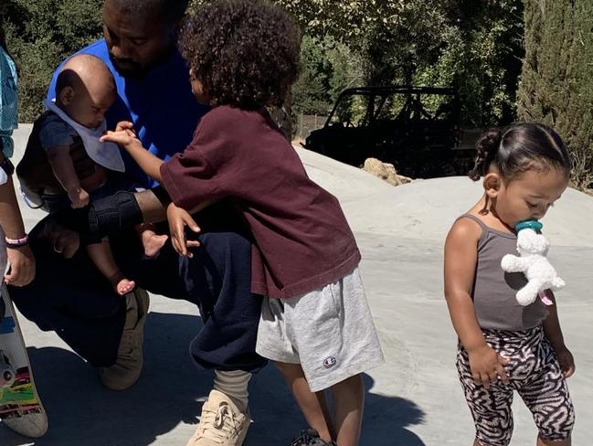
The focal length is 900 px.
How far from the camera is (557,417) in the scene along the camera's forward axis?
8.32 feet

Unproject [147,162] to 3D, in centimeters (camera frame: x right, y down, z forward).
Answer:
(-45, -18, 271)

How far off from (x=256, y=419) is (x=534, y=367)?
119 centimetres

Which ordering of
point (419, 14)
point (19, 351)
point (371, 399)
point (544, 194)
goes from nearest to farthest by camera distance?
point (544, 194), point (19, 351), point (371, 399), point (419, 14)

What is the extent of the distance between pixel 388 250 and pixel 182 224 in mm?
4289

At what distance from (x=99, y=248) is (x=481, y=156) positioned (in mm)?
1288

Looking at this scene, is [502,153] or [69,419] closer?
[502,153]

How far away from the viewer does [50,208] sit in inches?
125

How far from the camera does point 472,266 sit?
8.25ft

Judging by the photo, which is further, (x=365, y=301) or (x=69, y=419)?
(x=69, y=419)

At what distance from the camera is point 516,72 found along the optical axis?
1824 centimetres

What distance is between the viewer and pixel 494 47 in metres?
17.7

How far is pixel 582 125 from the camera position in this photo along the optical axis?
13.6 metres

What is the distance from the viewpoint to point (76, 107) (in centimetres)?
289

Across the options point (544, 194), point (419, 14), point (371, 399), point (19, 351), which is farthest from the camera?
point (419, 14)

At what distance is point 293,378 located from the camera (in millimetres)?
2807

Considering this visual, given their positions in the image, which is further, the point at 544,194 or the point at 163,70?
the point at 163,70

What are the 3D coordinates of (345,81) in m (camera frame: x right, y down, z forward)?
(1.45, -4.18, 26.80)

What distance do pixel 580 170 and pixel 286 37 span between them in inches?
478

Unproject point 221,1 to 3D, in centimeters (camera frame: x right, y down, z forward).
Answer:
(-22, -66, 269)

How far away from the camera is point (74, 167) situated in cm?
296

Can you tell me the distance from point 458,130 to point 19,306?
1353 cm

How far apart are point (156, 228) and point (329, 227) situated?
2.27 feet
